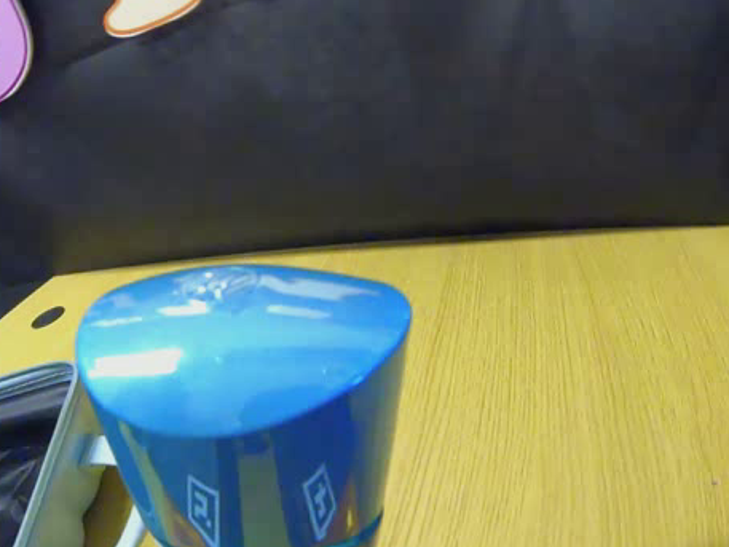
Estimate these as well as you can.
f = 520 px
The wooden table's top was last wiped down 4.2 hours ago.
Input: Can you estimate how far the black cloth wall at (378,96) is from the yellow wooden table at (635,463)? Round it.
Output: Approximately 44 centimetres
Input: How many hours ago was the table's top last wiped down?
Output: The table's top was last wiped down 4.2 hours ago.
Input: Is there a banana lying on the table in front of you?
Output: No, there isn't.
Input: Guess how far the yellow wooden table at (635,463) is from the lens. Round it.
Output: Approximately 26 centimetres
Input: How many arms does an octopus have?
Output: An octopus has eight arms.
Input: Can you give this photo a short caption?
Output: Shiny blue object above a wooden table
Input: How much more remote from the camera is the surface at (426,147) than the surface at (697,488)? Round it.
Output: Approximately 30 centimetres
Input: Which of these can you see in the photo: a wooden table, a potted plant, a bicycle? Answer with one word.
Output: Table
